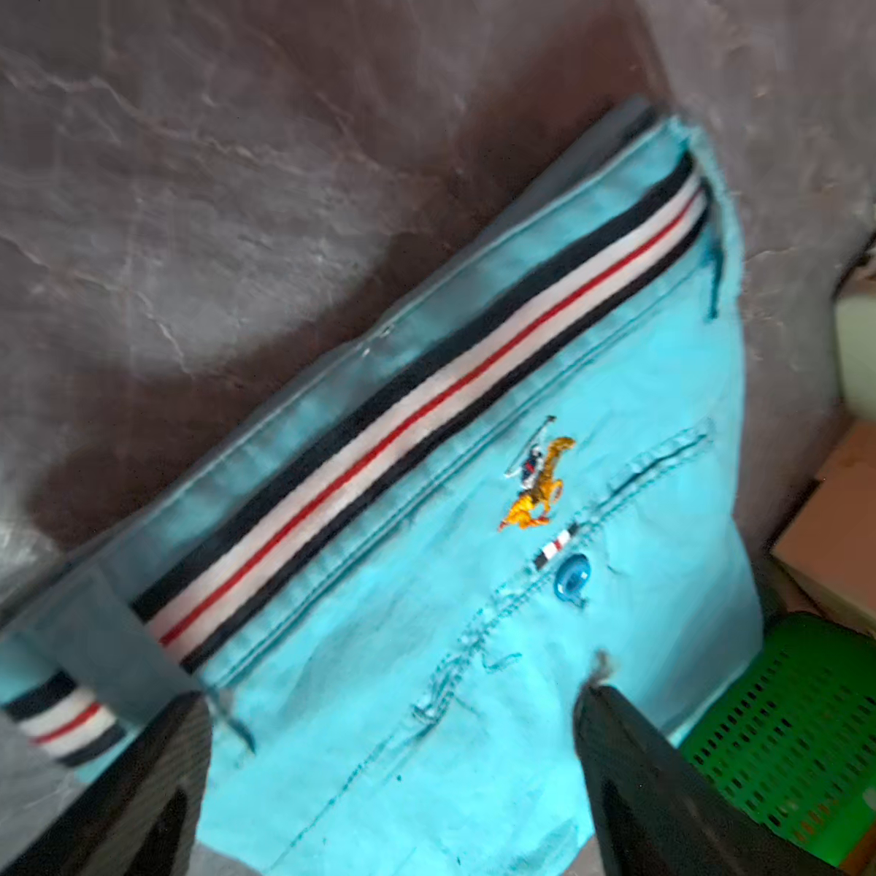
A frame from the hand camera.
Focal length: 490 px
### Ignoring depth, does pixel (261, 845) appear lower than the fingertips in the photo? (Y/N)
Y

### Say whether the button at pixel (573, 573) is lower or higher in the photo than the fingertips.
higher

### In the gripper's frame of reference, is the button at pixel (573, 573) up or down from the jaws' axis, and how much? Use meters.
0.030 m down

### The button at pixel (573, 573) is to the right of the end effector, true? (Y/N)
Y

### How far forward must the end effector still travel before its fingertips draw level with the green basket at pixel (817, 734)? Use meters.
0.126 m

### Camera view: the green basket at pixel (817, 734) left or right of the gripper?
right

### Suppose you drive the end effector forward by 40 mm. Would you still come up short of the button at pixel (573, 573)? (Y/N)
Y

